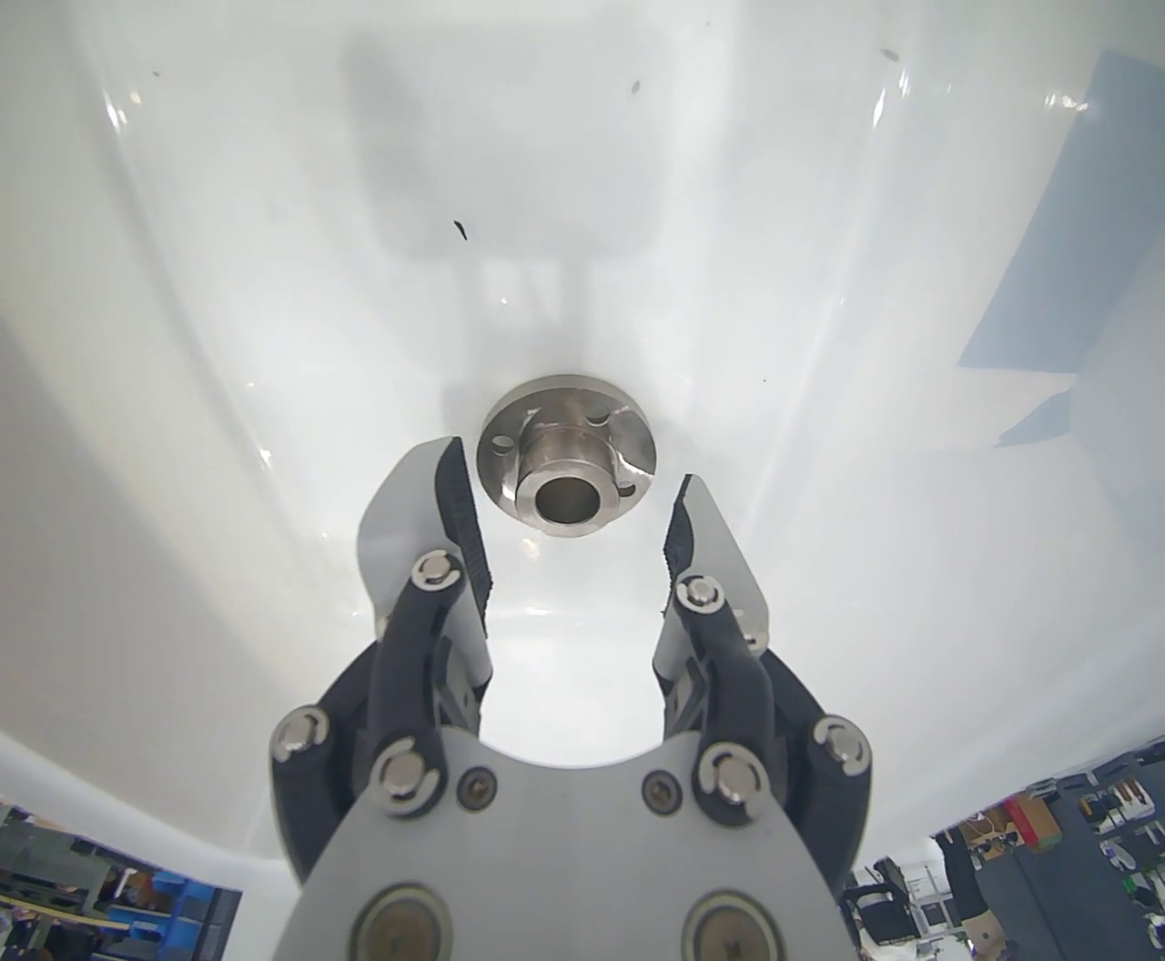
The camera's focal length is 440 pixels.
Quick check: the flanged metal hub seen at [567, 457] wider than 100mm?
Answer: No.
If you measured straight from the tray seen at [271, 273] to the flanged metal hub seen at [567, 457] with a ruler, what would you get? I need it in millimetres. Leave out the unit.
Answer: 89
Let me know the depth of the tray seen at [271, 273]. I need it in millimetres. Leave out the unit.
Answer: 106
